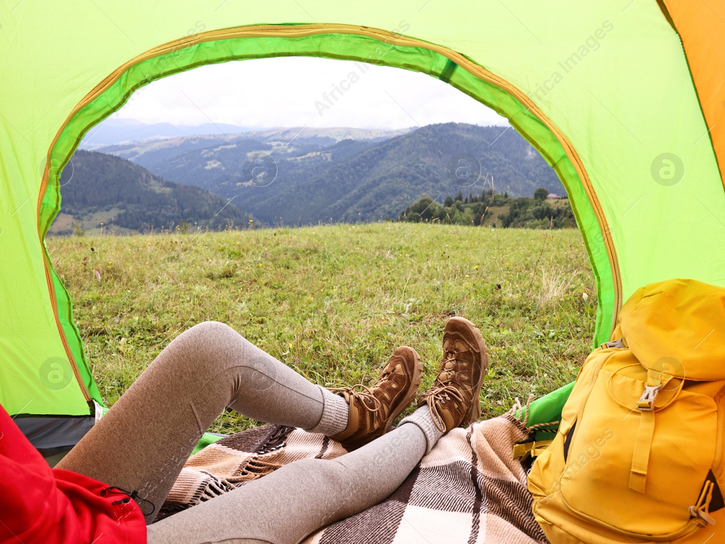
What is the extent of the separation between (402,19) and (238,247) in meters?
3.44

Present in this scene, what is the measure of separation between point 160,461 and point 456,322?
1381mm

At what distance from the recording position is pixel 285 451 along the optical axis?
1.85 meters

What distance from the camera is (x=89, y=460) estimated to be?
1.13 meters

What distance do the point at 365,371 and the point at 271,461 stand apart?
32.3 inches

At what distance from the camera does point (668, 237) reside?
5.95ft

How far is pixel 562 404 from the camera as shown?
195 centimetres

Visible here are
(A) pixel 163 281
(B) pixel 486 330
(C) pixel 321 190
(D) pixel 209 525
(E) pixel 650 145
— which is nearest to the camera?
(D) pixel 209 525

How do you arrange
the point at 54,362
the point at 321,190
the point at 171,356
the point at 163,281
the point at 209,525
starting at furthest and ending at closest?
the point at 321,190, the point at 163,281, the point at 54,362, the point at 171,356, the point at 209,525

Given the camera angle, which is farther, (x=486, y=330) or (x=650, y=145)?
(x=486, y=330)

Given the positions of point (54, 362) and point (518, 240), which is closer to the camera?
point (54, 362)

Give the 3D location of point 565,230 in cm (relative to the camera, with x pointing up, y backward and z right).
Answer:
(51, -581, 250)

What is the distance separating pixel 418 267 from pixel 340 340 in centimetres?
153

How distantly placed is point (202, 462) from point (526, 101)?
74.4 inches

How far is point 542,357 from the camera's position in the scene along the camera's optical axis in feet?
8.16

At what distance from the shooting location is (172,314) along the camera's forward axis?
3.38 m

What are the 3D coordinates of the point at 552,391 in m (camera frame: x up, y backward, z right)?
(-0.55, -2.15, 0.86)

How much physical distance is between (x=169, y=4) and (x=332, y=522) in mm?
1850

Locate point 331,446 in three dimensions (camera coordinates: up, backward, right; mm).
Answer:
(-682, -1845, -120)

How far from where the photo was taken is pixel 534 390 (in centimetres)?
224

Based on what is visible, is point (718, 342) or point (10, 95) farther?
point (10, 95)

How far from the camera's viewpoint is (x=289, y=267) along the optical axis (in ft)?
14.2

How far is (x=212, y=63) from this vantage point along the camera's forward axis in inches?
74.6
